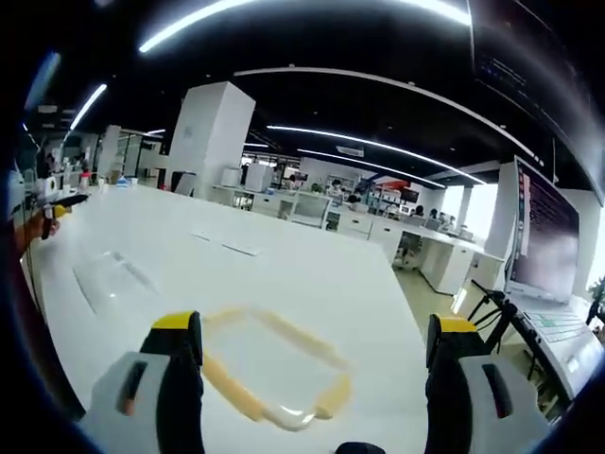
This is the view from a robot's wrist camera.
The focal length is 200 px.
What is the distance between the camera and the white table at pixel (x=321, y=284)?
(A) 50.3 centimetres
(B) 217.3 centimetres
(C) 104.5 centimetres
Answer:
A
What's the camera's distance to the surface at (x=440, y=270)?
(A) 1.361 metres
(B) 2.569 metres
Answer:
B
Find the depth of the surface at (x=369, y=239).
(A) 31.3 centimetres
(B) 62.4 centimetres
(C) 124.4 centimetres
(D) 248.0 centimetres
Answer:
D
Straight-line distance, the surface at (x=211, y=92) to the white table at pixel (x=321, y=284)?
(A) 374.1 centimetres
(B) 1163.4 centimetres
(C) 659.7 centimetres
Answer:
A
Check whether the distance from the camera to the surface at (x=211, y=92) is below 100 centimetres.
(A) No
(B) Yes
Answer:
A
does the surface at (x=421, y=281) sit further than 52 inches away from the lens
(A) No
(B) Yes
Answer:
B
